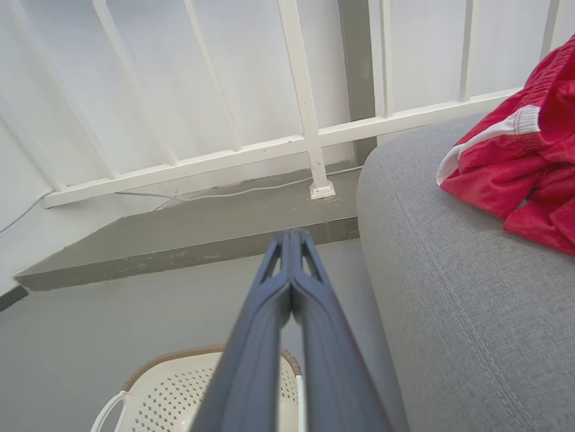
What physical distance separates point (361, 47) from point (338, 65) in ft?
0.332

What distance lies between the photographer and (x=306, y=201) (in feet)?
2.827

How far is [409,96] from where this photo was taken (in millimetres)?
934

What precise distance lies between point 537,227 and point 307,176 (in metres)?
0.777

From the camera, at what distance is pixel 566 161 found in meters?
0.210

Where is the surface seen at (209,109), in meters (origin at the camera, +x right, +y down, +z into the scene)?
(-0.259, -0.355, 0.973)

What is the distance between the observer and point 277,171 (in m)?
1.083

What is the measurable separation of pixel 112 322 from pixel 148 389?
367mm

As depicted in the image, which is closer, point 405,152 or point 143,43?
point 405,152

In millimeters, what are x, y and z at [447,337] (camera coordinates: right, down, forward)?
(133, 101, 246)

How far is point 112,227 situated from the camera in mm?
1008

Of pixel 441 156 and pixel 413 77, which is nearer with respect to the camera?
pixel 441 156

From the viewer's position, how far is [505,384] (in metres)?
0.196

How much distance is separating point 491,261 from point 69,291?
3.551 ft

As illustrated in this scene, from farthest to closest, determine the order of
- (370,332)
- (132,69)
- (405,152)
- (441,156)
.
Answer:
(132,69), (370,332), (405,152), (441,156)

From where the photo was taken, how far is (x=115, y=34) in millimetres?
637

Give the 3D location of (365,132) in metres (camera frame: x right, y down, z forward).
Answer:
(0.203, -0.215, 0.765)

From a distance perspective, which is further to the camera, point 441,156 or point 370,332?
point 370,332

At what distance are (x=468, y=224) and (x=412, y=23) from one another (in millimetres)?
785

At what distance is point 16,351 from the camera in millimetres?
735

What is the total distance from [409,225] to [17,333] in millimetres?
1058

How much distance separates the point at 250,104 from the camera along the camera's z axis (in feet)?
3.170

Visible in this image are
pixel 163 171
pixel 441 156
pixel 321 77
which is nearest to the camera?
pixel 441 156
